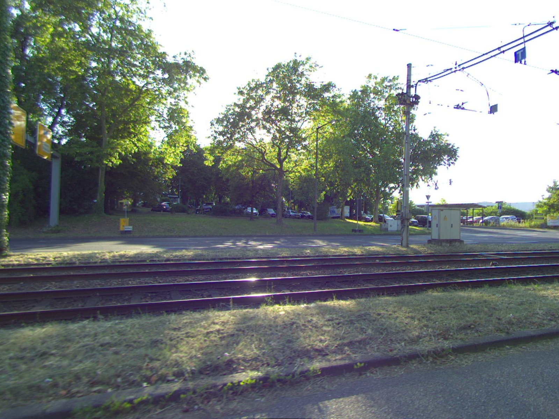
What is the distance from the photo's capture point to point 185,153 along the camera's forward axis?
65838mm

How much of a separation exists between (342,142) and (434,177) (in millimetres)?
14964

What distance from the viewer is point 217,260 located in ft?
34.7

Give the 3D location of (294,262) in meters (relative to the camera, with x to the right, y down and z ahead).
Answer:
(0.49, 1.66, 11.14)

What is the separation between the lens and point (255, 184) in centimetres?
4239

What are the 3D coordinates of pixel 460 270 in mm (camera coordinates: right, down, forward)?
(5071, 1652, 9606)

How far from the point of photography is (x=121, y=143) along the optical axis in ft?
90.2

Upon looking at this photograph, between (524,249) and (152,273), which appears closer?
(152,273)

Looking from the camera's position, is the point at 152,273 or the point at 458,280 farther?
the point at 152,273

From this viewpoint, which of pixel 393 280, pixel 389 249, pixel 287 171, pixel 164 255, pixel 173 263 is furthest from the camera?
pixel 287 171

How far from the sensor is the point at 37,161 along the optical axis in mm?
28666

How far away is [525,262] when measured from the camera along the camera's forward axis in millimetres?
11926

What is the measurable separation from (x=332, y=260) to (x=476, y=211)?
78.6m

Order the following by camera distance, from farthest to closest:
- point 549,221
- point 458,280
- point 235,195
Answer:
point 549,221
point 235,195
point 458,280

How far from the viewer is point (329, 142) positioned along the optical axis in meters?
34.1

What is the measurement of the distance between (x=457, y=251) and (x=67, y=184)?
29.7m

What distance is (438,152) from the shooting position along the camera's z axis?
43681 millimetres

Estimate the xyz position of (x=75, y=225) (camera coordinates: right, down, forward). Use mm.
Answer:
(-16094, 1228, 27234)

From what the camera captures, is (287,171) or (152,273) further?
(287,171)

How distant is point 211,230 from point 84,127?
64.6ft

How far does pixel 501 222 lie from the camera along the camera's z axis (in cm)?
5202

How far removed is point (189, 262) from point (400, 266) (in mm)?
6259

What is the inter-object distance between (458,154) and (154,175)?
38.6 metres
